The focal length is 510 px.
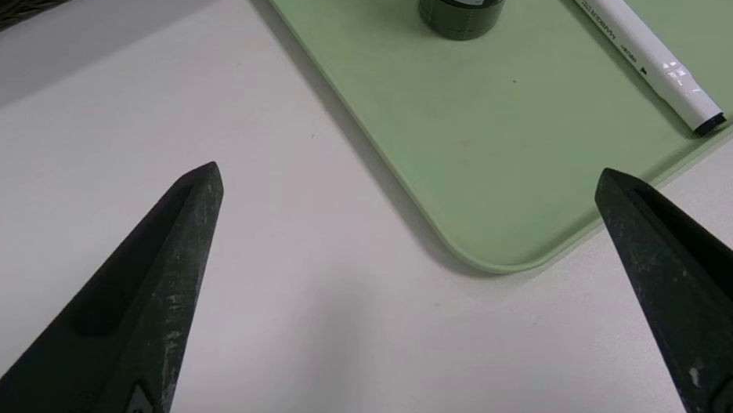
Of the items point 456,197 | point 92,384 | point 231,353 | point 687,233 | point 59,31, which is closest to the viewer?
point 92,384

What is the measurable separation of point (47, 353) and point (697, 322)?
10.0 centimetres

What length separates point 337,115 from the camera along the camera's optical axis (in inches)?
10.53

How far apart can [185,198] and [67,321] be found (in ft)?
0.12

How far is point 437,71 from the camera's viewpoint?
27.5 centimetres

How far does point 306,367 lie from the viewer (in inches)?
8.79

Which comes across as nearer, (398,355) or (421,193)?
(398,355)

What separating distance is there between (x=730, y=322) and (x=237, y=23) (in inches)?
10.92

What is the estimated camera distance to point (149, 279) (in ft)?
0.27

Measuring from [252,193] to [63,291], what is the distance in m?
0.10

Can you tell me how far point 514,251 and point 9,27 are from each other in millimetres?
305

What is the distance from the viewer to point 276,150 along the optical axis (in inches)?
10.24

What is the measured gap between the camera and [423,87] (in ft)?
0.89

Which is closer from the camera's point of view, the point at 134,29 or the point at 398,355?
the point at 398,355

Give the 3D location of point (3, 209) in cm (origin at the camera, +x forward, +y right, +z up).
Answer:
(24.8, -17.9, -0.2)

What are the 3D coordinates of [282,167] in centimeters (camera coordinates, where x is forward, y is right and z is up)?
(25.7, -4.3, 2.0)

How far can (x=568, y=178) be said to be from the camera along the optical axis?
0.830 ft

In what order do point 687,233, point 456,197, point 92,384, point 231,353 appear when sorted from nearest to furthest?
point 92,384, point 687,233, point 231,353, point 456,197

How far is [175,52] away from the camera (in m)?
0.28

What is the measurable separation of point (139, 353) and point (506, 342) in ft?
0.60

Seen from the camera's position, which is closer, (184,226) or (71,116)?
(184,226)

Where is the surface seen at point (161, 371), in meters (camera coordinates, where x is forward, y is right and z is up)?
(0.084, -0.034, -0.027)

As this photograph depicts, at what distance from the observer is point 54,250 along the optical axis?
24.1 cm
